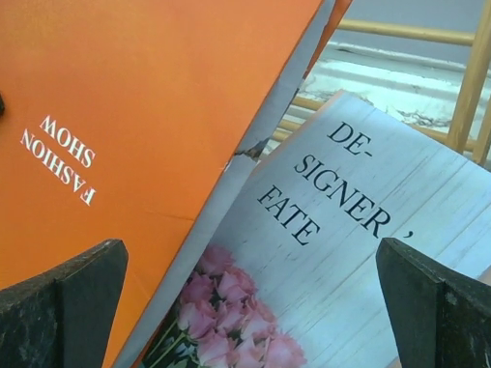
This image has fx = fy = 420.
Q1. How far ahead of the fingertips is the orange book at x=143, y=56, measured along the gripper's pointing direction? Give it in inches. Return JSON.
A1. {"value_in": 3.2}

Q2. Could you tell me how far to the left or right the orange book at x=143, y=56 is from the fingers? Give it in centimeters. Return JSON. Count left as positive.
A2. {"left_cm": 4.7}

